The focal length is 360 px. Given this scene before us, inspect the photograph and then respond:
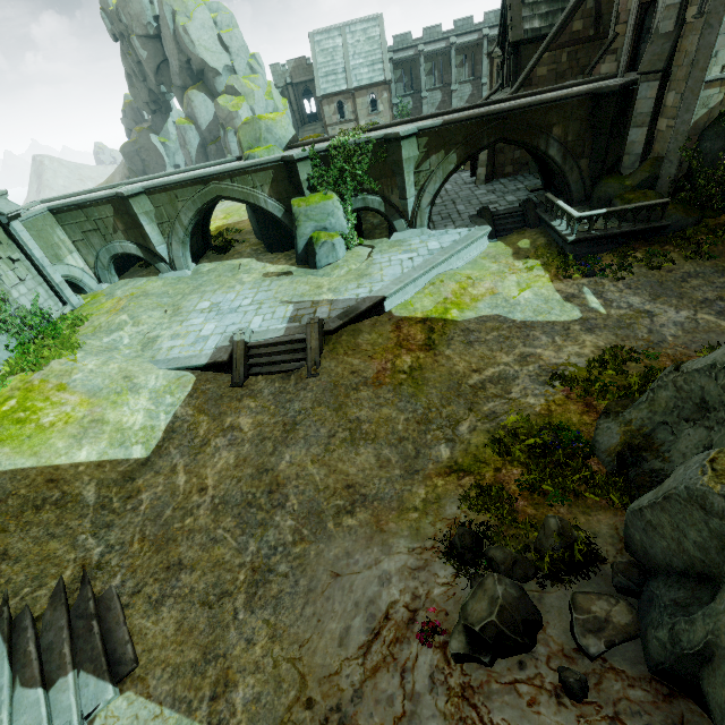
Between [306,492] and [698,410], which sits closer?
[698,410]

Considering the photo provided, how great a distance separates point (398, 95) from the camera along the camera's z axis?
46.0 meters

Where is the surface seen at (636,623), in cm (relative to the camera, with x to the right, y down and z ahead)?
(367, 350, 486)

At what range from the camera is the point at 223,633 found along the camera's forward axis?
7508mm

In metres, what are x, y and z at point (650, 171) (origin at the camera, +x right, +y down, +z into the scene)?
(12.84, -8.50, 16.14)

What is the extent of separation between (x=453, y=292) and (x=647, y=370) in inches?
306

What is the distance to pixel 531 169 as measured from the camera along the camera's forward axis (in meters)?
24.6

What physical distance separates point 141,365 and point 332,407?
8.13 metres

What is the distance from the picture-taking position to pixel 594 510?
23.0ft

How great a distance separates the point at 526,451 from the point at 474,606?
15.0ft

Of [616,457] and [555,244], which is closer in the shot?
[616,457]

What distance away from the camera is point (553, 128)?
16906 mm

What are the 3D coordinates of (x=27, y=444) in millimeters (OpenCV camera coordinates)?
(-10078, 2473, 10914)

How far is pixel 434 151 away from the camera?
57.9 feet

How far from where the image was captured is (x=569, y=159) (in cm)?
1753

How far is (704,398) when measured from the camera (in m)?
6.90

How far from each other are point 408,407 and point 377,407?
3.25ft

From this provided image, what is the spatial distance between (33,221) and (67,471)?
16269 millimetres

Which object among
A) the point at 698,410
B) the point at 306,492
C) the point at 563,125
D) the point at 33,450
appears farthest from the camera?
the point at 563,125

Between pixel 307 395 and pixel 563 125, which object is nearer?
pixel 307 395

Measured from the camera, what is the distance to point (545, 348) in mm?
12695

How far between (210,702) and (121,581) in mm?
3771

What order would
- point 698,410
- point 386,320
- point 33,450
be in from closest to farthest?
point 698,410 → point 33,450 → point 386,320
